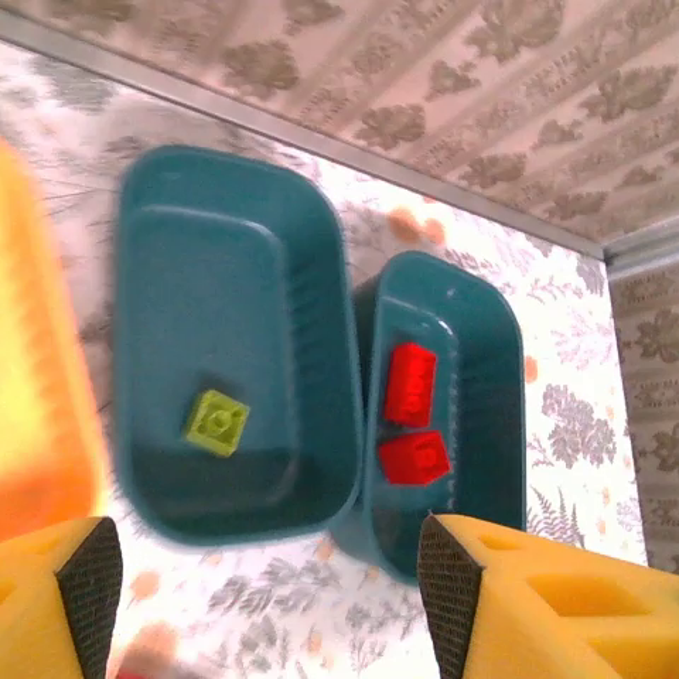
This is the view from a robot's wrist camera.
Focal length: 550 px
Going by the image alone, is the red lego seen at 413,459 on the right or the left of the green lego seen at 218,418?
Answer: right
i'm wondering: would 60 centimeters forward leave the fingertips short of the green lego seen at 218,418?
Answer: No
